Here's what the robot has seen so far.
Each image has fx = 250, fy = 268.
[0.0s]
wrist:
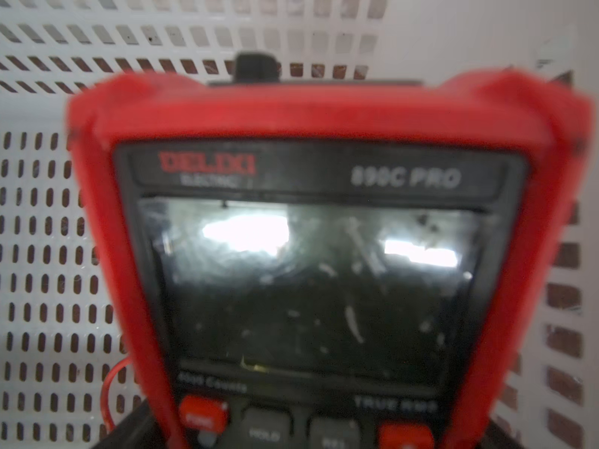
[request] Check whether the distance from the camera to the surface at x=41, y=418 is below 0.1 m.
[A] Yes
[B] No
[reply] B
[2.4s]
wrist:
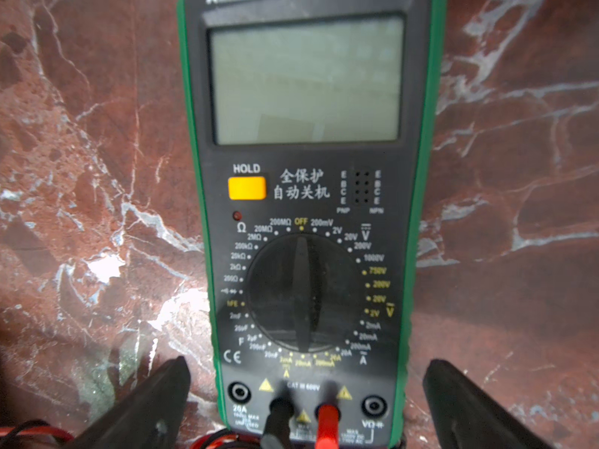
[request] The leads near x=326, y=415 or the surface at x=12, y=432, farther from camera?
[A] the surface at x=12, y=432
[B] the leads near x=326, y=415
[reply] A
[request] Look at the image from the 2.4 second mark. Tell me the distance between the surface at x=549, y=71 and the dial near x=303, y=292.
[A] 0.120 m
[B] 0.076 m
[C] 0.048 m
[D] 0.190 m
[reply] A
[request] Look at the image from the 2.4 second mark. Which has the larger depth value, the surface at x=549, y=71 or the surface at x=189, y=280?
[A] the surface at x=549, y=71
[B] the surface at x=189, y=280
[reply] B
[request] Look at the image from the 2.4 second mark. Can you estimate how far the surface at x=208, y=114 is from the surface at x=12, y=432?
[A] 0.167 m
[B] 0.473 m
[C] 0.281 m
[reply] A
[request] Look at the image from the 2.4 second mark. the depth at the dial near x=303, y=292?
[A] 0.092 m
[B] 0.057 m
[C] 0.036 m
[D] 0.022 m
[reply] A
